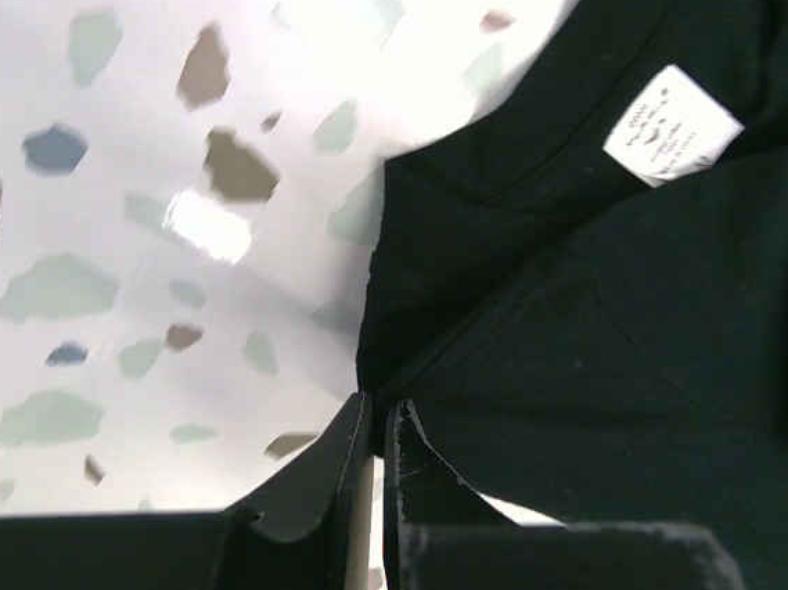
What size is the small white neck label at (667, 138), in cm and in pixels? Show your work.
Actual size: about 3.1 cm
Edge pixels: (637, 175), (707, 93)
Apparent size = sqrt((707 - 637)^2 + (175 - 93)^2) = 108 px
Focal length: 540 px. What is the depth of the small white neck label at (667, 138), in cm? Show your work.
Distance from the camera = focal length * actual size / apparent size = 540 * 3.1 / 108 = 15.5 cm
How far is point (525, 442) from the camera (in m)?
0.191
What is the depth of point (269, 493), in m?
0.081
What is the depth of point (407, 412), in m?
0.126
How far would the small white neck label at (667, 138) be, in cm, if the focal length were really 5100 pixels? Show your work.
Distance from the camera = focal length * actual size / apparent size = 5100 * 3.1 / 108 = 146.4 cm
